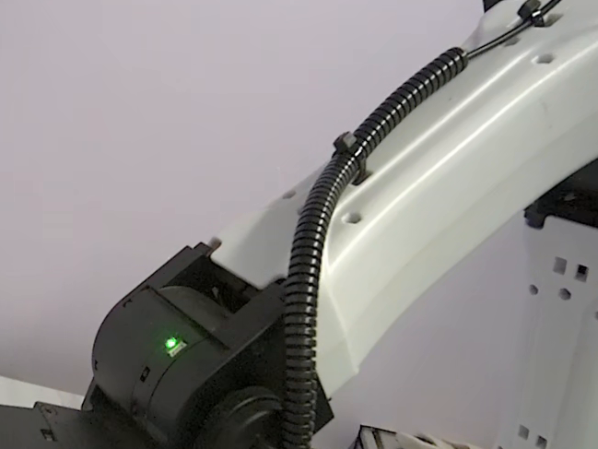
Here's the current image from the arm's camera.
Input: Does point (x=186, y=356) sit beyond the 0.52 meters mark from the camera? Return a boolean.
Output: false
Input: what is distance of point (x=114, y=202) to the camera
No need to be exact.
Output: roughly 73 centimeters
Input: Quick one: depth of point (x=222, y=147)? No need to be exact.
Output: roughly 73 centimeters
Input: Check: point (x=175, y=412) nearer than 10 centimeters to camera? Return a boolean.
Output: false
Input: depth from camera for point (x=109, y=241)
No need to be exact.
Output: roughly 74 centimeters
